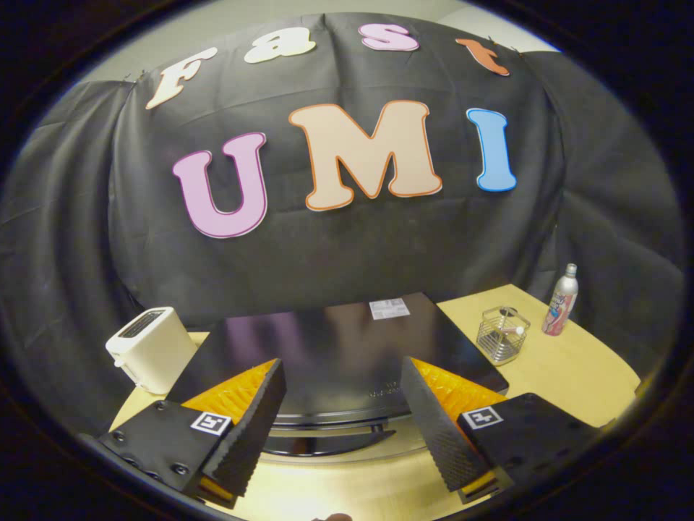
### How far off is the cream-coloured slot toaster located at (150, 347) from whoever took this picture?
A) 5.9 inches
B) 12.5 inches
B

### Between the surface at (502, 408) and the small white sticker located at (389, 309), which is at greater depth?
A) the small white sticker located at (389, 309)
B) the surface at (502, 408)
A

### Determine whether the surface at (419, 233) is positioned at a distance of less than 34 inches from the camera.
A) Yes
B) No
A

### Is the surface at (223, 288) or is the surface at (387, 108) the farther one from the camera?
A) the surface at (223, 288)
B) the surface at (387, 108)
A

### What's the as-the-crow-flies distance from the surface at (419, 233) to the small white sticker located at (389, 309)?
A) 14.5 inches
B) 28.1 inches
A

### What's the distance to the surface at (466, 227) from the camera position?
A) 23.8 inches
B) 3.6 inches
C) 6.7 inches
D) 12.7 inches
A

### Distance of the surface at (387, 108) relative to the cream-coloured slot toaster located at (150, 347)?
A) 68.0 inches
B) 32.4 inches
B

